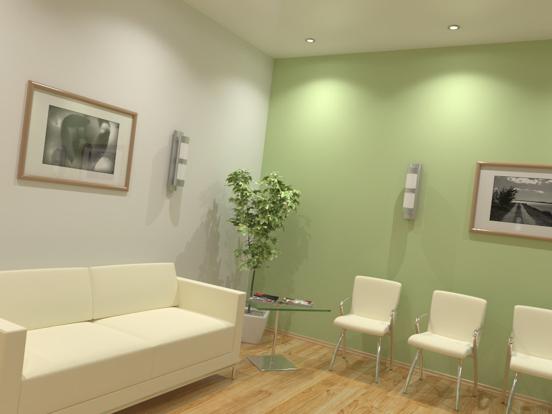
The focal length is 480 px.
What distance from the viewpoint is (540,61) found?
4483mm

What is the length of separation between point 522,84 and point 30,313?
15.0ft

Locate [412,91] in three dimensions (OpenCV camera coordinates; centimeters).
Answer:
(145, -123, 509)

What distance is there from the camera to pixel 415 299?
4936 mm

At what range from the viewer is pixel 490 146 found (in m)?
4.66

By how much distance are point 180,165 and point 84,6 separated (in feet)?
5.10

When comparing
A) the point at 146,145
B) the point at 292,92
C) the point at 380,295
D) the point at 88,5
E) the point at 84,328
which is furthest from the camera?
the point at 292,92

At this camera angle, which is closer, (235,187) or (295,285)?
(235,187)

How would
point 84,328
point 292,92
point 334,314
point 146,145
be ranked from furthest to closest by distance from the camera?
point 292,92
point 334,314
point 146,145
point 84,328

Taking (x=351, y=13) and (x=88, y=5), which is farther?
(x=351, y=13)

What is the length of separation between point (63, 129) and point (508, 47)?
4109 millimetres

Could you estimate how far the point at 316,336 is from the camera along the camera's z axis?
548 cm

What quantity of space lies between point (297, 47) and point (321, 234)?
2.17 m

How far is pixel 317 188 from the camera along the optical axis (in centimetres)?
559

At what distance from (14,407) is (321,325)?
3589 mm

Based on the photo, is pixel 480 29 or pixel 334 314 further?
pixel 334 314

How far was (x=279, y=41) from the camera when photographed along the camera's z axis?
5376 mm

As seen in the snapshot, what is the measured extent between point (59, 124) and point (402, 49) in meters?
3.56

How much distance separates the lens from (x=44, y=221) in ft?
11.7

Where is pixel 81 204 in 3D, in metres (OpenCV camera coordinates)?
(-1.56, -0.02, 3.83)

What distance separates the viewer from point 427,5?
4064 millimetres

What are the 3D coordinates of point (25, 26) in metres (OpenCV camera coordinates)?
(-1.73, -1.25, 3.30)

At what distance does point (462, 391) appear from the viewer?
4.44 meters
